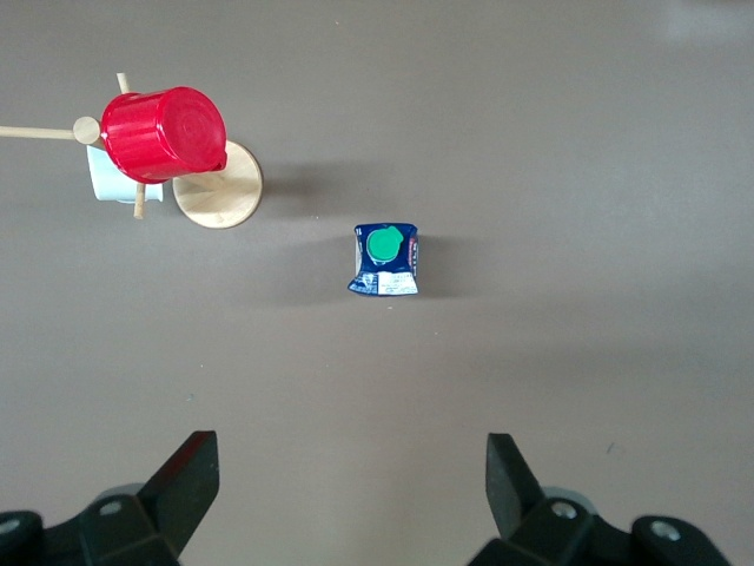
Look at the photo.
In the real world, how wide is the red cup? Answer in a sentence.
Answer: Measured across, the red cup comes to 6.6 centimeters.
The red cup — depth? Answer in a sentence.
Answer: The scene depth at the red cup is 35.2 centimeters.
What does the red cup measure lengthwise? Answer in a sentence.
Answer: In the real world, the longest dimension of the red cup is about 9.8 centimeters.
